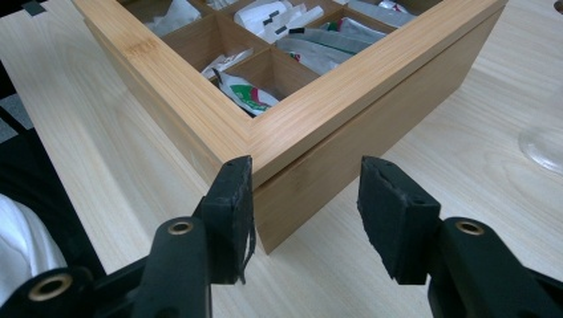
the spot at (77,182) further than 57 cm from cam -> No
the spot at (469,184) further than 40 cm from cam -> No
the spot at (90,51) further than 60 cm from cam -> No
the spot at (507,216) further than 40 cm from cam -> No
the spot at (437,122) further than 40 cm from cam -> No
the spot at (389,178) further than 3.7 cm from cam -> Yes
